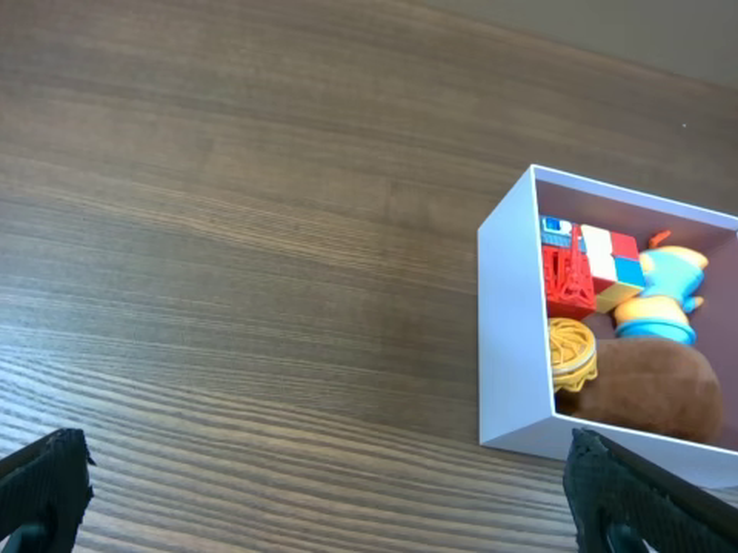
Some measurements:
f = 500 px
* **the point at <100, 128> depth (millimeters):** 405
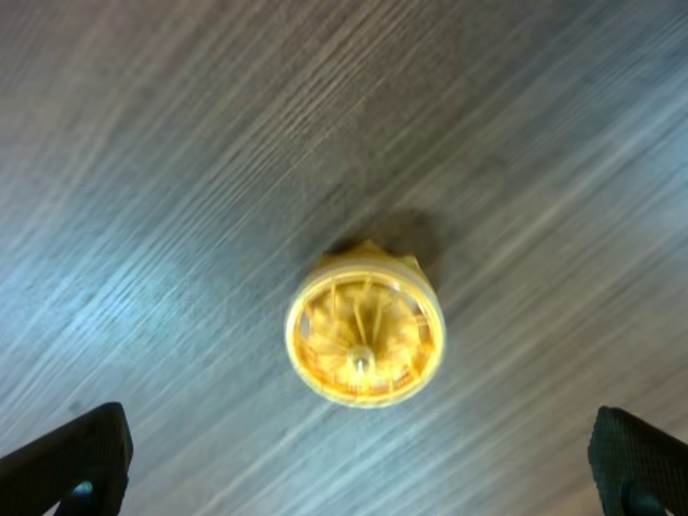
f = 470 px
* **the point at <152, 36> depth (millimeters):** 146
